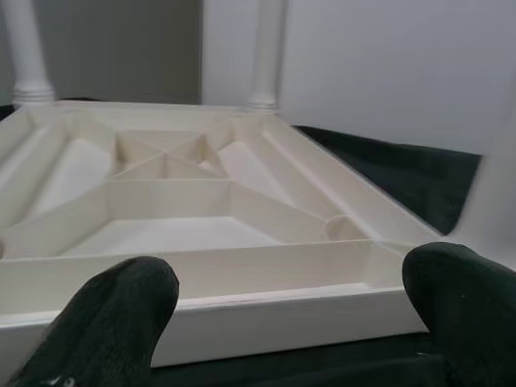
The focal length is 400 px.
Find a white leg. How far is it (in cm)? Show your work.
Location: (271, 21)
Edge pixels: (255, 52), (281, 54)
Size in the image = √((281 − 255)² + (54 − 52)²) = 26 px
Real size ≈ 4.1 cm
Depth = focal length × real size ÷ size in the image = 400 × 4.1 ÷ 26 = 63.1 cm
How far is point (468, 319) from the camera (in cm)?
7.6
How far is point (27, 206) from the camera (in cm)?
30.4
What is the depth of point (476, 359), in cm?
7.3
